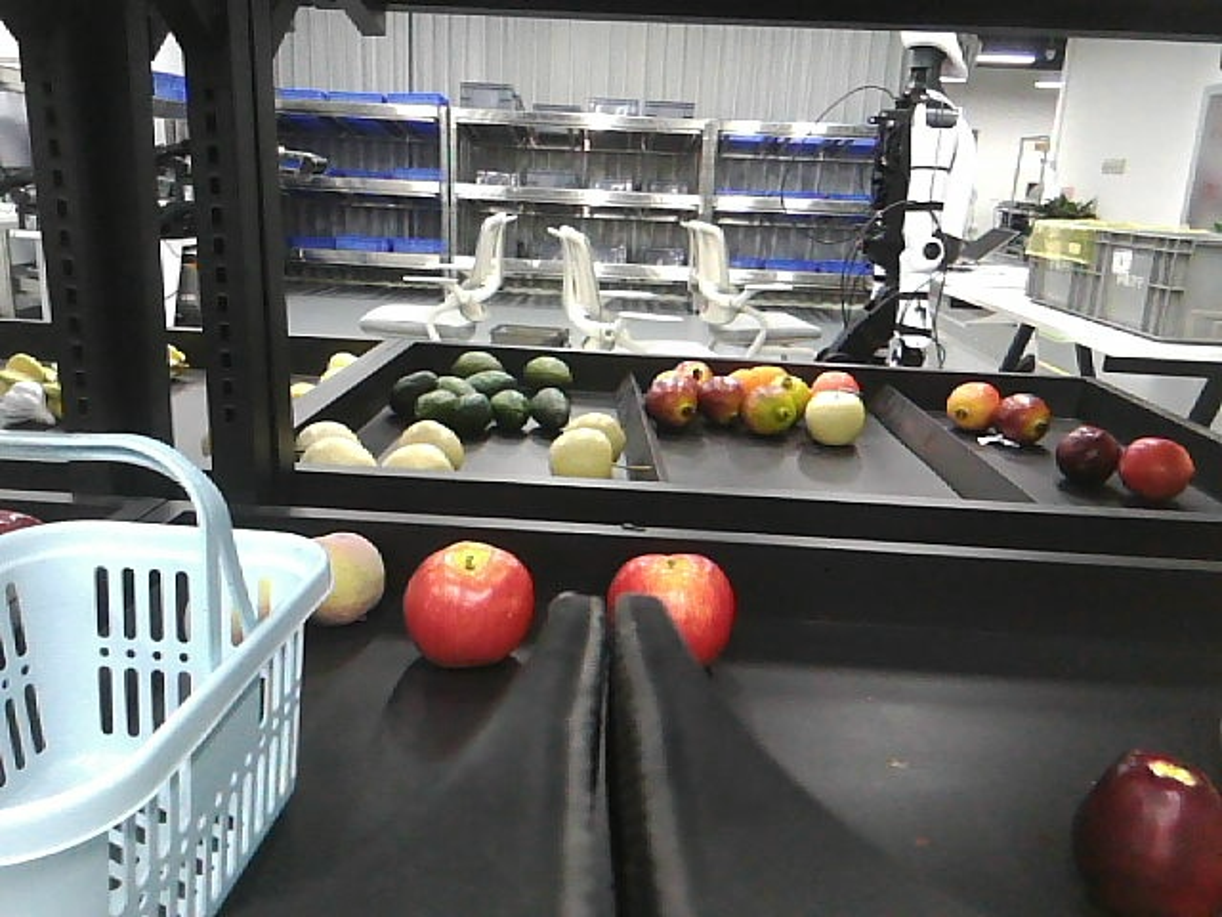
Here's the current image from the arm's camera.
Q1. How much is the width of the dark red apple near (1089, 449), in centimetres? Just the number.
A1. 7.1

